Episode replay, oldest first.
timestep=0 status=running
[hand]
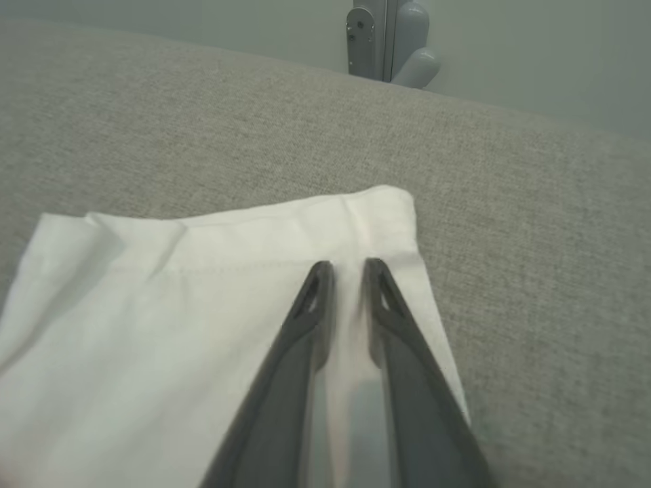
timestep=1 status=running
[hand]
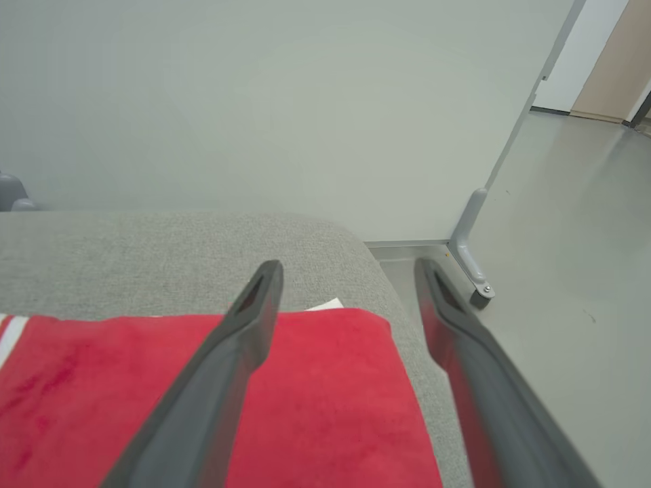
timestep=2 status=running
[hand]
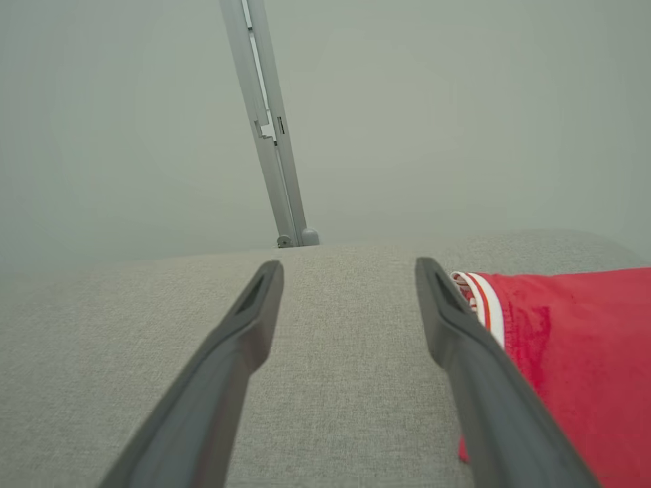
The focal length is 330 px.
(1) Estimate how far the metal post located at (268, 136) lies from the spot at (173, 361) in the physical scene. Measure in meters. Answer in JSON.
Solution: {"value_m": 0.523}
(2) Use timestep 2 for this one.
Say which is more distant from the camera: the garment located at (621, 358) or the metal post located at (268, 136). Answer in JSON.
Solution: {"value": "metal post"}
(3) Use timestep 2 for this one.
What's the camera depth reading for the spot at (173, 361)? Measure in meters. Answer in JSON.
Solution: {"value_m": 0.301}
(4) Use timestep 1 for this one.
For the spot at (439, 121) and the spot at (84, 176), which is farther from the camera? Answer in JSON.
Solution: {"value": "spot at (439, 121)"}
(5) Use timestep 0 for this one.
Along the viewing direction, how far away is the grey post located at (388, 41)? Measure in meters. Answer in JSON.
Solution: {"value_m": 0.414}
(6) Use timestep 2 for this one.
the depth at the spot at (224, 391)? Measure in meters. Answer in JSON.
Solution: {"value_m": 0.070}
